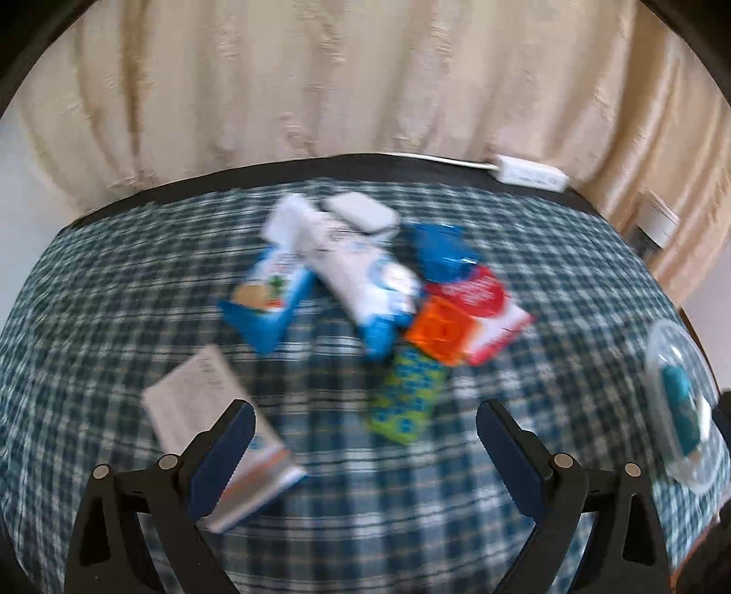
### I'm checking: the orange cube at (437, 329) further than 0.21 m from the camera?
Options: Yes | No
No

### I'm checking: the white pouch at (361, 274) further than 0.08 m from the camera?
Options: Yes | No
Yes

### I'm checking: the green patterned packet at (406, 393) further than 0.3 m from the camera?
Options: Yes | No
No

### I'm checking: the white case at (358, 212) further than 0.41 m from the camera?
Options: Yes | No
No

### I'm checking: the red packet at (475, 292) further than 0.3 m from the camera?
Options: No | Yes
No

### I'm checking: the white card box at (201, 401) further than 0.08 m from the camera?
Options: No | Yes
Yes

